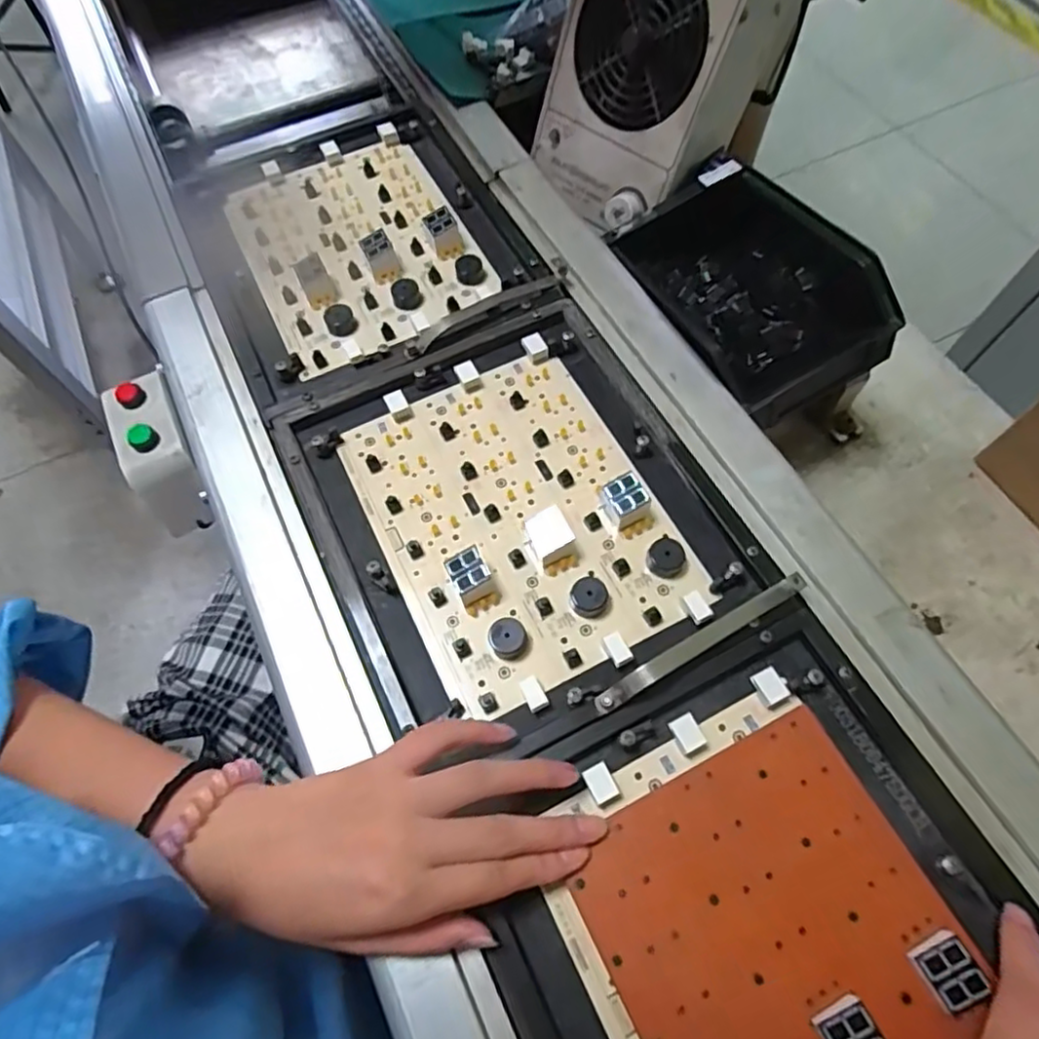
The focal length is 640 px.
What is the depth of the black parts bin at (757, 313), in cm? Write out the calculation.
Endpoints: (671, 197), (850, 408)
Physical span ≈ 21.1 cm
Span in the image = √((850 - 671)² + (408 - 197)²) = 277 px
Depth = focal length · physical span / span in the image = 640 · 21.1 / 277 = 48.8 cm
